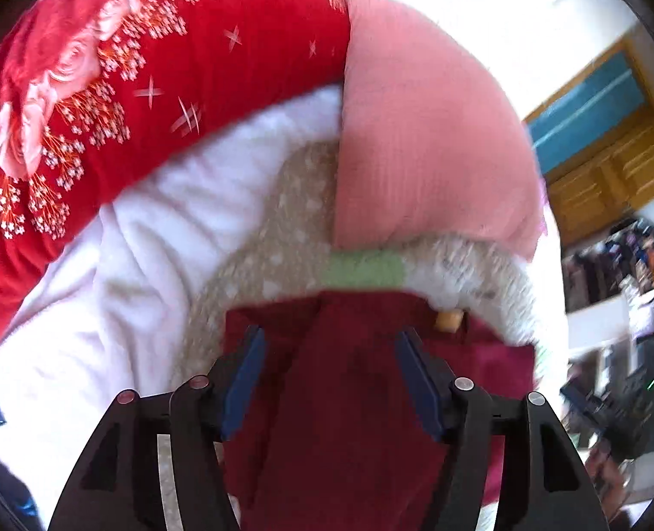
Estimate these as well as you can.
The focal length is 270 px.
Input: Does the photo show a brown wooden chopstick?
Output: No.
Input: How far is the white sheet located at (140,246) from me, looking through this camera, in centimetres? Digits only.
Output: 16.4
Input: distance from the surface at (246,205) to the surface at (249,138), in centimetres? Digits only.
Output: 8.6
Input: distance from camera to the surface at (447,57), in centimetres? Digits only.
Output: 18.1
